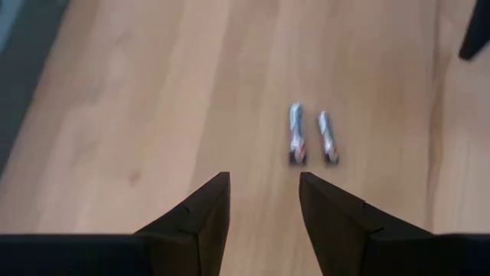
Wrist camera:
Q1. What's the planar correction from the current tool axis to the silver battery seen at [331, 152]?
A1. It's 0.060m to the right and 0.025m down.

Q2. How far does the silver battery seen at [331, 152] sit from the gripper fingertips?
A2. It's 0.116m.

